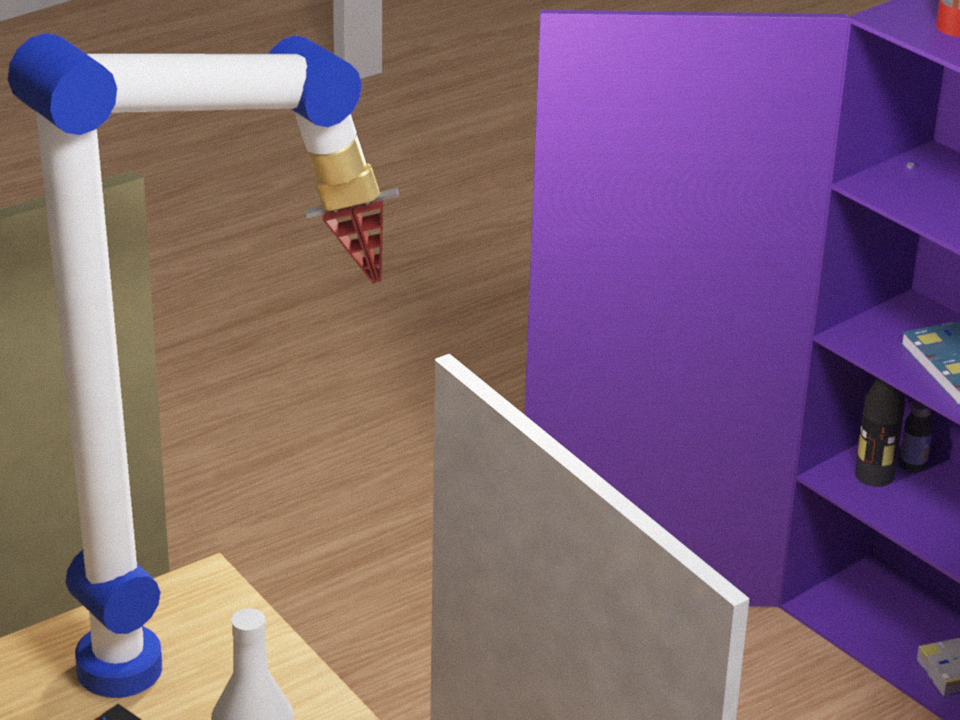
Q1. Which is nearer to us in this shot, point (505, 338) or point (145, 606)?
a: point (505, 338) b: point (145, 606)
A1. b

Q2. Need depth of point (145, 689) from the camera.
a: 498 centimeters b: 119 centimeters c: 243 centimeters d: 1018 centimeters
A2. c

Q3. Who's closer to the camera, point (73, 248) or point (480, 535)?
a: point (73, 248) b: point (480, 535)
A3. a

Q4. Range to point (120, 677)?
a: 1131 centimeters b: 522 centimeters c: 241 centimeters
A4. c

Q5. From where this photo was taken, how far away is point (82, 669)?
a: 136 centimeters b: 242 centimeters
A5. b

